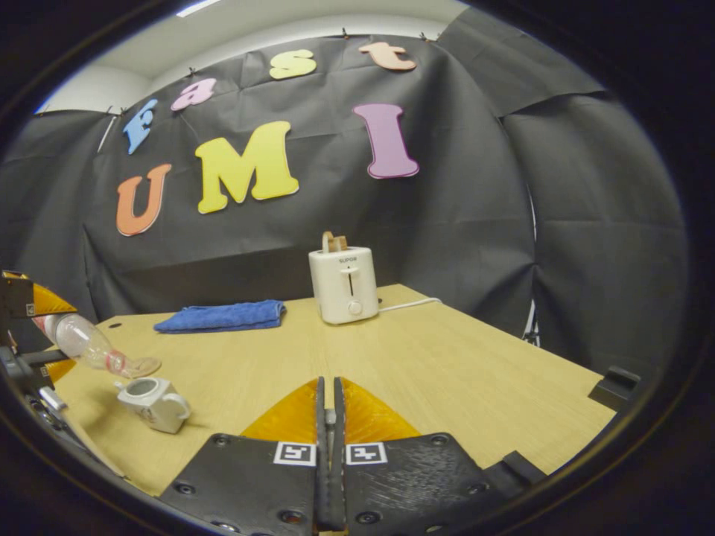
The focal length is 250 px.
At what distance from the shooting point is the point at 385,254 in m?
0.771

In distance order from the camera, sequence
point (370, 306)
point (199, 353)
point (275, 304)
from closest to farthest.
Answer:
point (199, 353) → point (370, 306) → point (275, 304)

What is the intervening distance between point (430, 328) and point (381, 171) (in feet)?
1.772

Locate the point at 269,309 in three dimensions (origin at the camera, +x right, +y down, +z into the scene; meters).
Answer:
(-0.210, 0.111, 0.559)

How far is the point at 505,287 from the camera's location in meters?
0.728

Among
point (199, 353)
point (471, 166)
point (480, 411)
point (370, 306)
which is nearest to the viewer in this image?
point (480, 411)

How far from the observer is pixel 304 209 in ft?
2.373

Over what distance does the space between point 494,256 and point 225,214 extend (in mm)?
899

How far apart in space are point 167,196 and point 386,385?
39.28 inches

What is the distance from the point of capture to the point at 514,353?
0.282 m

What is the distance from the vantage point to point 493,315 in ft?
2.455

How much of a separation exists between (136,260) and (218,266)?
16.78 inches

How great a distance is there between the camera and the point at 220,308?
2.049 ft

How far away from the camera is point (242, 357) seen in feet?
1.199

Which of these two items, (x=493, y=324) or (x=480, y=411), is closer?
(x=480, y=411)

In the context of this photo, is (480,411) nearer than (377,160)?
Yes

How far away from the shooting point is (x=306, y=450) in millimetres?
59

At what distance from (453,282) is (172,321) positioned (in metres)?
0.855

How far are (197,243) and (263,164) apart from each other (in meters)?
0.379

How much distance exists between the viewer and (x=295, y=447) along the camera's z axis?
0.061 m

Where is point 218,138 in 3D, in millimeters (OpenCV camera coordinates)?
(-484, -566, 689)

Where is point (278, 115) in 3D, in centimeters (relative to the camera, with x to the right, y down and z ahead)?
(-25.1, -63.0, 69.1)

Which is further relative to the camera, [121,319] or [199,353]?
[121,319]
